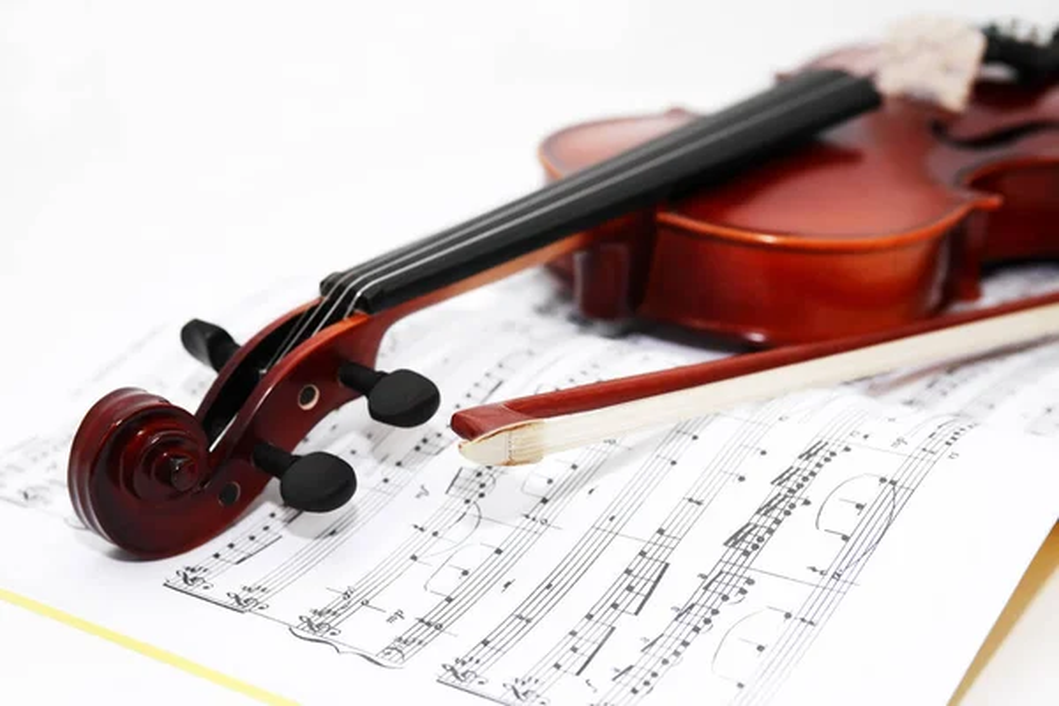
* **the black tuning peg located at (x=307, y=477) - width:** 0.017 m.
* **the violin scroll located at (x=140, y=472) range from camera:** 0.548 m.
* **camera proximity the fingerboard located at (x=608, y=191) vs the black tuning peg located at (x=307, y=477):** The black tuning peg.
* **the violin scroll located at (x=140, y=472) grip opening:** 0.040 m.
